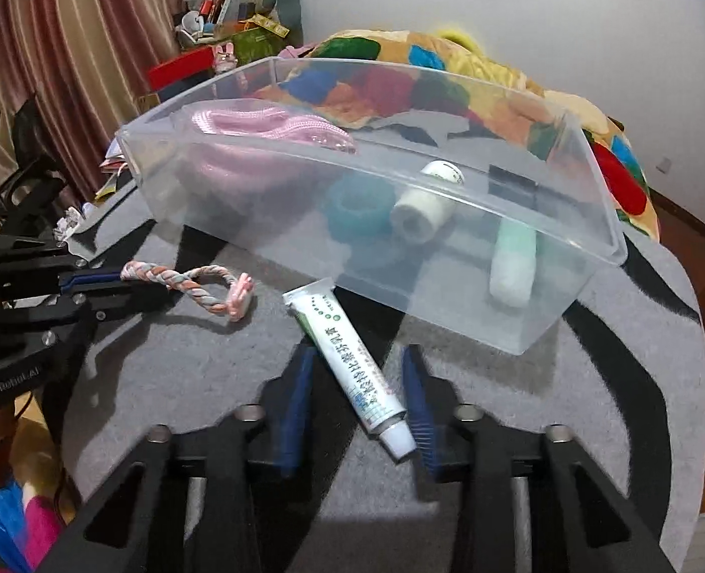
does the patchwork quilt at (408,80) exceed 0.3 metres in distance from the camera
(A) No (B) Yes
A
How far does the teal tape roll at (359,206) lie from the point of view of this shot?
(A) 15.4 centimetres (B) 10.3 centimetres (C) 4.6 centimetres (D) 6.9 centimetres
B
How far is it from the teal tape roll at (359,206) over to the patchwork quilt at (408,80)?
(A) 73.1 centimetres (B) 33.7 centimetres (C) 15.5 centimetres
C
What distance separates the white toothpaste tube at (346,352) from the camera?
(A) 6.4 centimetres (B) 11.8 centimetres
B
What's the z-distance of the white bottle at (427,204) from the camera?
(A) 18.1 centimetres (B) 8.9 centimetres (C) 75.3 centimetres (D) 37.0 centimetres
B
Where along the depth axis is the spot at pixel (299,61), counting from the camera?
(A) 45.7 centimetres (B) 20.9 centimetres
B
